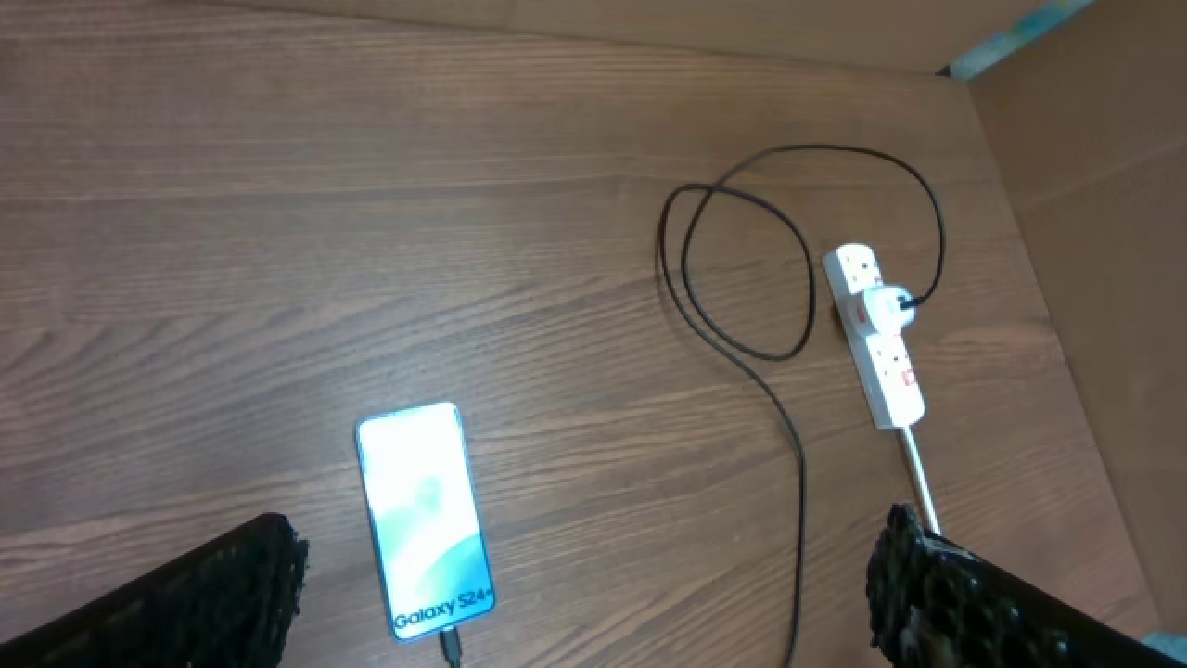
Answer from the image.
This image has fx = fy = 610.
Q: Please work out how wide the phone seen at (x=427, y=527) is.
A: About 2.9 inches
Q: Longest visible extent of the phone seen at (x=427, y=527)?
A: About 6.3 inches
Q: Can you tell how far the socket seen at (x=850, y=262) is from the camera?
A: About 26.4 inches
